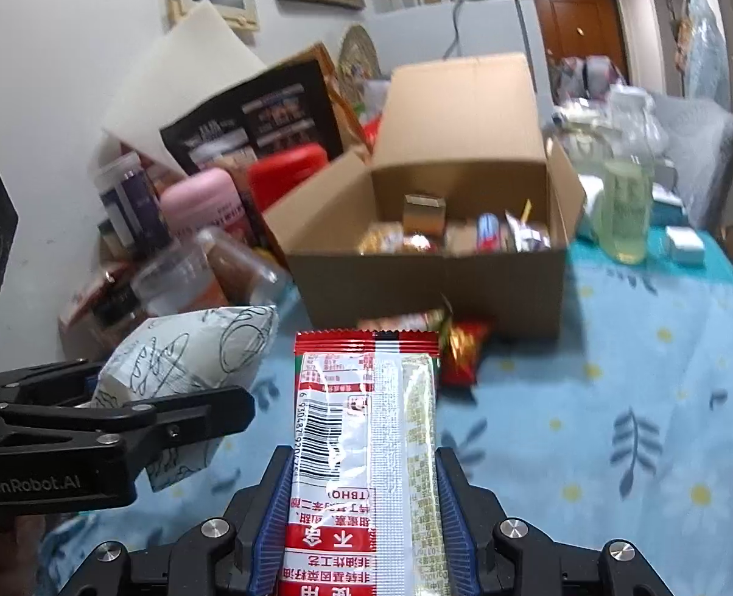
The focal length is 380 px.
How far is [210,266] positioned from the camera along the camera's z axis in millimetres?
384

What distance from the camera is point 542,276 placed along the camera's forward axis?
249 millimetres

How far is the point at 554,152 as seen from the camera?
35.5 centimetres

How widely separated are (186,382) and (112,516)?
20.9 cm

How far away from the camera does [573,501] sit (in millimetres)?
164

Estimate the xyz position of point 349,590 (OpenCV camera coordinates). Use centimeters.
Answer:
(-0.4, 7.3, 7.3)

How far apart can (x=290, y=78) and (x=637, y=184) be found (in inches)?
17.07

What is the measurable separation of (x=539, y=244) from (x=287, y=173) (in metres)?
0.273

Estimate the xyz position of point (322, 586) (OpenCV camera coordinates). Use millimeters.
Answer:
(-11, 72, 73)

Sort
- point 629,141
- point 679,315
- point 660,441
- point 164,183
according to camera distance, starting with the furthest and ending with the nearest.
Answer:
point 164,183 > point 629,141 > point 679,315 > point 660,441

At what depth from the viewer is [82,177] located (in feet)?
1.245

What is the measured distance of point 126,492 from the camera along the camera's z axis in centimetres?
7.6

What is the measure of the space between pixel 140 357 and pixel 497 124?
48.6 centimetres

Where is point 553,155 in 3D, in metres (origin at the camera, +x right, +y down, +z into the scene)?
(0.206, -0.167, 0.363)

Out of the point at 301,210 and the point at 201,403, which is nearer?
the point at 201,403

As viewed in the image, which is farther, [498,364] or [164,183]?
[164,183]

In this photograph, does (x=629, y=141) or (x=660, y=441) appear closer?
(x=660, y=441)

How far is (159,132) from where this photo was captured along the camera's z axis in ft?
1.479

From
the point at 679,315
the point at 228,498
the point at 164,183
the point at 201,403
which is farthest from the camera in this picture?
the point at 164,183

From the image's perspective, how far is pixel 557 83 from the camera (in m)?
0.699

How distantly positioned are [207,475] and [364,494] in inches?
7.91

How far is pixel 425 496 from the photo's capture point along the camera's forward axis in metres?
0.094

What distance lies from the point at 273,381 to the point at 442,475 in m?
0.244
